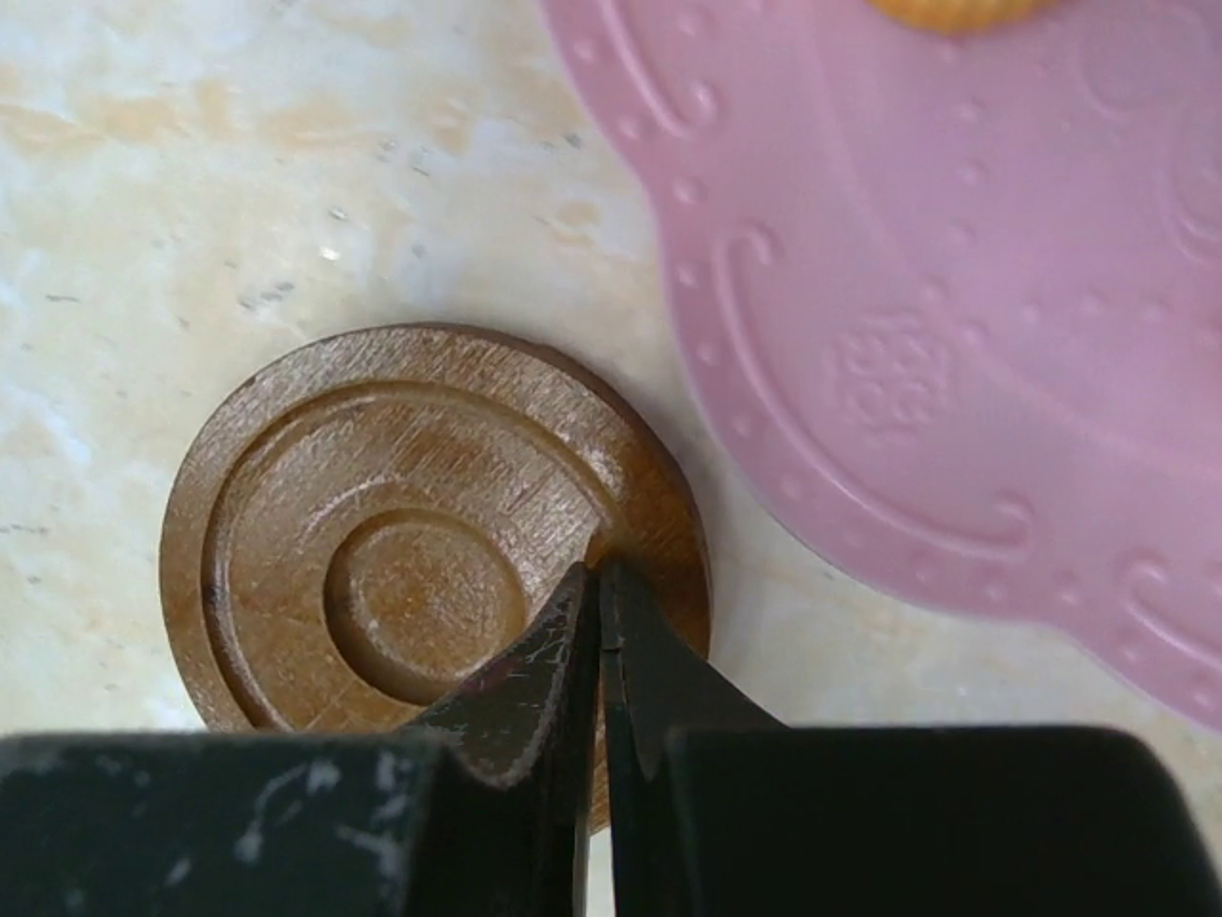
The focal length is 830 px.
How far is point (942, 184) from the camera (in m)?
0.13
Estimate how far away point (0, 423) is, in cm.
17.4
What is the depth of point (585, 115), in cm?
14.5
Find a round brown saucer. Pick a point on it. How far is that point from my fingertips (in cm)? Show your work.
Where the fingertips would meet: pixel (604, 578), depth ≈ 14.9 cm
Round brown saucer: pixel (421, 463), depth ≈ 15.2 cm
Forward = object depth − fingertip depth = 15.2 − 14.9 = 0.3 cm
Right of the fingertips ≈ -3.4 cm
Down from the fingertips ≈ -2.1 cm
Total distance = √(forward² + right² + down²) = √(0.3² + (-3.4)² + (-2.1)²) = 4.0 cm
